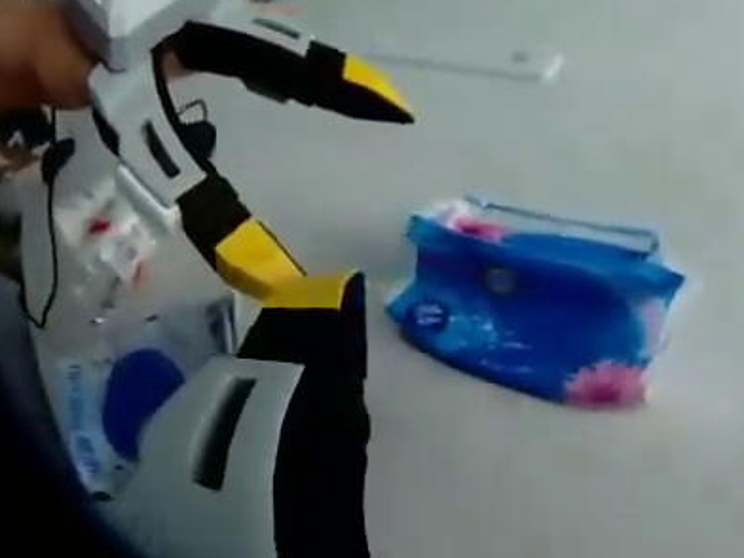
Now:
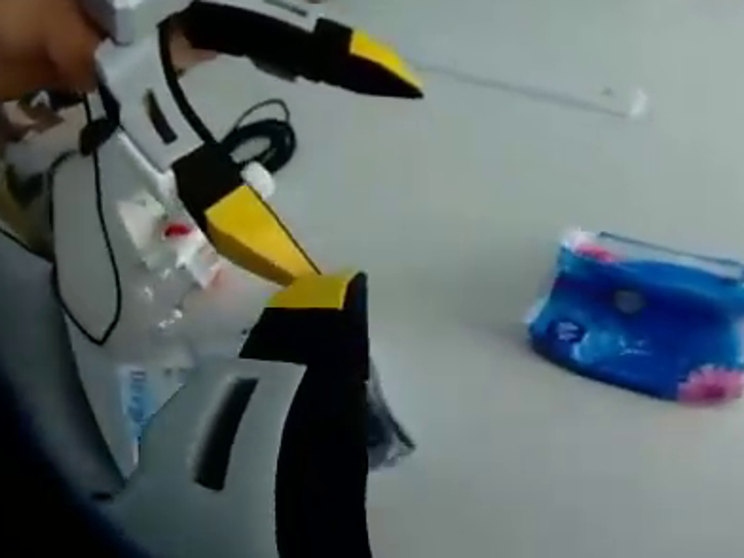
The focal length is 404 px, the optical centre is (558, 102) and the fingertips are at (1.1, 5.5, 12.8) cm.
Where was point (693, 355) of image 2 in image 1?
[585, 348]
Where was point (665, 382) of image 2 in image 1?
[550, 381]
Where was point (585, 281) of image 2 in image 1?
[446, 257]
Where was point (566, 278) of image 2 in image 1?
[424, 253]
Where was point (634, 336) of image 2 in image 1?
[508, 324]
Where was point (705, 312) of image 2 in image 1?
[599, 293]
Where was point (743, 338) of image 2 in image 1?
[647, 326]
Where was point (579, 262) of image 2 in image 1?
[444, 236]
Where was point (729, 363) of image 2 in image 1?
[631, 357]
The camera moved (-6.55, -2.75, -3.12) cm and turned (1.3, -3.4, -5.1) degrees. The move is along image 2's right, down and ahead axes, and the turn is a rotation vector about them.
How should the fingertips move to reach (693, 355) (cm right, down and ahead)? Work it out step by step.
Match in image 1: (585, 348)
Lens distortion: too large to triangulate
Depth ≈ 18.5 cm
Right of the camera ≈ 7.6 cm
Down from the camera ≈ 14.3 cm
Offset = (right, down, depth) − fingertips = (7.6, 14.3, 18.5) − (1.1, 5.5, 12.8) = (6.5, 8.8, 5.7) cm
Between the fingers? no
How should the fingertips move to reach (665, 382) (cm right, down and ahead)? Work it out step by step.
Match in image 1: (550, 381)
Lens distortion: too large to triangulate
Depth ≈ 17.7 cm
Right of the camera ≈ 5.9 cm
Down from the camera ≈ 15.4 cm
Offset = (right, down, depth) − fingertips = (5.9, 15.4, 17.7) − (1.1, 5.5, 12.8) = (4.8, 9.9, 4.9) cm
Between the fingers? no
